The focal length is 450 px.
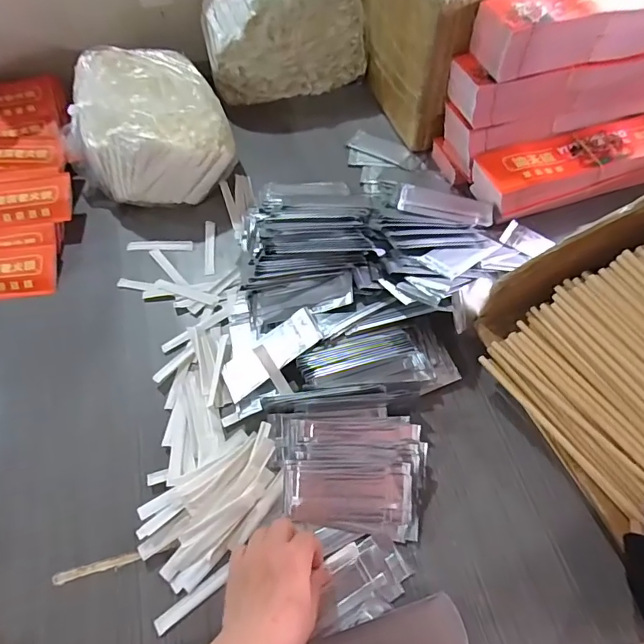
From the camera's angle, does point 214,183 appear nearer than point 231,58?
Yes

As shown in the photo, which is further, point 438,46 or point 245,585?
point 438,46

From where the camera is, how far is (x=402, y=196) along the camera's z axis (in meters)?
0.613

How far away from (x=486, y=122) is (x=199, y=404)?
0.514 metres

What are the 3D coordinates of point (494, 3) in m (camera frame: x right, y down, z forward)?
(0.199, -0.363, 0.527)

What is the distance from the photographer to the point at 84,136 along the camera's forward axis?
0.628m

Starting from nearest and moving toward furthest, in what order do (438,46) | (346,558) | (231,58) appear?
(346,558), (438,46), (231,58)

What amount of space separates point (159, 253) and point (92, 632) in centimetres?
43.6

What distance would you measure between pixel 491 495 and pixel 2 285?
0.646 m

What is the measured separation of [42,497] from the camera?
1.543ft

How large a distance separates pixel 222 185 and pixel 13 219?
0.925 feet

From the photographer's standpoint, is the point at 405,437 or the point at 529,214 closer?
the point at 405,437

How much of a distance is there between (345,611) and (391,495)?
0.110 metres

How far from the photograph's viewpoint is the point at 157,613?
1.354 ft

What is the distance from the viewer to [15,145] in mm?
683

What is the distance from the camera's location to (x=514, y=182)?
60.0cm

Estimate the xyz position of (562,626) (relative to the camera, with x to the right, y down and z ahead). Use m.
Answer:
(0.219, 0.276, 0.390)

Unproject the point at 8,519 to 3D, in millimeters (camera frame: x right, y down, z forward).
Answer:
(-311, 198, 459)

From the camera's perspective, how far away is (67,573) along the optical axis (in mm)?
435

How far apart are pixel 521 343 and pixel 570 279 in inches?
3.35

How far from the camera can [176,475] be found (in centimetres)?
46.6

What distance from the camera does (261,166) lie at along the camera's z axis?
0.721 metres

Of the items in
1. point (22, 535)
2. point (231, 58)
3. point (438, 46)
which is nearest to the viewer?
point (22, 535)
